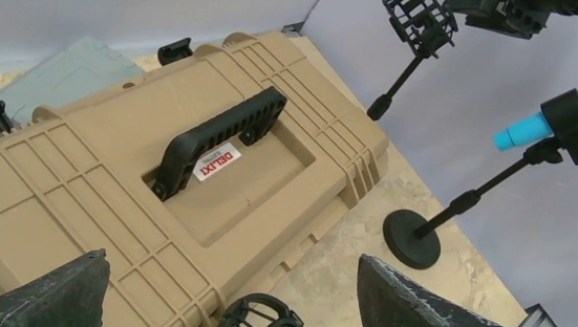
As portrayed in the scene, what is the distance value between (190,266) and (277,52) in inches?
11.82

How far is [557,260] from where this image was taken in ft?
2.583

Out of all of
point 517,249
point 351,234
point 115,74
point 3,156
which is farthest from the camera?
point 517,249

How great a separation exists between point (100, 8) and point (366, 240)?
0.547m

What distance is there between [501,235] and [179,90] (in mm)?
675

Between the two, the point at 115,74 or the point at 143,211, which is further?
the point at 115,74

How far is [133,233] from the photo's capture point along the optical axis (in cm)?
32.5

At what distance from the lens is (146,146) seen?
37.7 centimetres

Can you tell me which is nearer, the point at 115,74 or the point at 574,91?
the point at 574,91

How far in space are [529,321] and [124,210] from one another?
0.751 metres

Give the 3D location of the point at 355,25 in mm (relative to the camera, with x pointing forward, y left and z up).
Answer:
(965, -134, 285)

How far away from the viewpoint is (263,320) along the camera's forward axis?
341 millimetres

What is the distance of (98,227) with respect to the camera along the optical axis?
31.6 centimetres

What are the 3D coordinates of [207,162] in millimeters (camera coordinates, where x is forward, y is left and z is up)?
(420, 78, 0)

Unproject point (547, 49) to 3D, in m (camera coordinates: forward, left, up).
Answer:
(0.742, -0.402, 0.177)

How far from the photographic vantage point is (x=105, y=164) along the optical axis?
0.347 meters

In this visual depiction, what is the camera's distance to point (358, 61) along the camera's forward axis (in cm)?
97.8

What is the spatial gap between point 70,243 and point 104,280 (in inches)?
7.49

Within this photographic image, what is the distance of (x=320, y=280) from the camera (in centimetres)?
65.1

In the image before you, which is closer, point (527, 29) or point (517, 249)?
point (527, 29)

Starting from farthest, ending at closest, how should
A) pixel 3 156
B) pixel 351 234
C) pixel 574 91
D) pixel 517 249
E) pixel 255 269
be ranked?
1. pixel 517 249
2. pixel 351 234
3. pixel 574 91
4. pixel 255 269
5. pixel 3 156

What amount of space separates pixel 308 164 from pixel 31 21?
44.9 centimetres

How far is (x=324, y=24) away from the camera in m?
1.012
